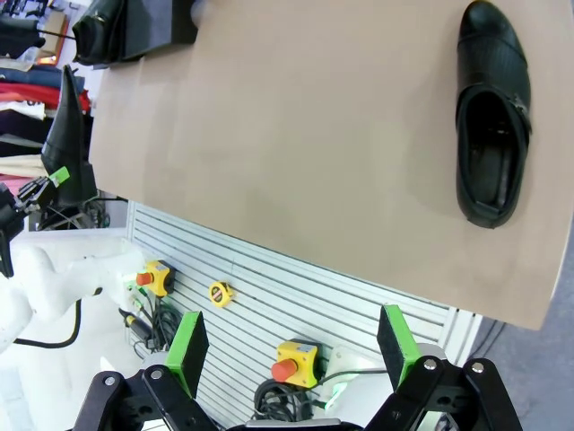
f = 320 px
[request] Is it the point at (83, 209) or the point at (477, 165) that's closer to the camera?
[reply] the point at (477, 165)
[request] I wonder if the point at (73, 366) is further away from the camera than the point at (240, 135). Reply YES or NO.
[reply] YES
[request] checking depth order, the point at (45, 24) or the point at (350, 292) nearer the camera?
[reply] the point at (350, 292)
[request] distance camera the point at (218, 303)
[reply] 751 mm
